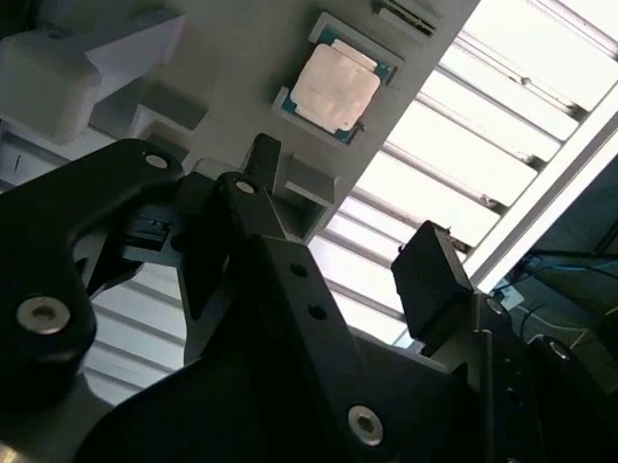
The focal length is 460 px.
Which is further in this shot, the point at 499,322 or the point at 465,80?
the point at 465,80

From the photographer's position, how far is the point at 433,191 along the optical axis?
32.5cm

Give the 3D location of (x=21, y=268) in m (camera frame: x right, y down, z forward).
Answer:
(-0.040, 0.005, 0.065)

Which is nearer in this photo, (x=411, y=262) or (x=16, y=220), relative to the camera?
(x=16, y=220)

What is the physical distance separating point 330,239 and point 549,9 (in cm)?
20.3

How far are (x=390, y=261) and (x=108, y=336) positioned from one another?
252 mm

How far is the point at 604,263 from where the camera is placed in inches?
50.21

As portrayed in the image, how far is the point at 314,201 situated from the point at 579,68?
0.604 ft

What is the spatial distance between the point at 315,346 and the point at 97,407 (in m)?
0.03

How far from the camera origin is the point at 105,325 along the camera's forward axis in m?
0.40

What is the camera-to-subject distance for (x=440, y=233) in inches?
5.71

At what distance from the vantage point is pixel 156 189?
100 mm

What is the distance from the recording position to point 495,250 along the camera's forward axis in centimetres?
34.8

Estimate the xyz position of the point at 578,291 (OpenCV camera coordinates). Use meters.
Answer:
(0.800, 0.179, 1.353)

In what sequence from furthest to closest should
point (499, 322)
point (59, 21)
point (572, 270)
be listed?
point (572, 270) → point (59, 21) → point (499, 322)

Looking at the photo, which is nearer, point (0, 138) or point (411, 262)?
point (411, 262)

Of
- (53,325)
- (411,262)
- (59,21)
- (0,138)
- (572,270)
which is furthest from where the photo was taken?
(572,270)

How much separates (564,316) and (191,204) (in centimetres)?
155.9

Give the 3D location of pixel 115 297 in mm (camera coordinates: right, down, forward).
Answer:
(-159, 54, 384)

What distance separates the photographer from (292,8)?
0.26 meters

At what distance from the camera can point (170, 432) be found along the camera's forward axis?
60 millimetres

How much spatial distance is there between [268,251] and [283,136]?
0.22 meters

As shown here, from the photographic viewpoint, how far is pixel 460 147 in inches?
12.11
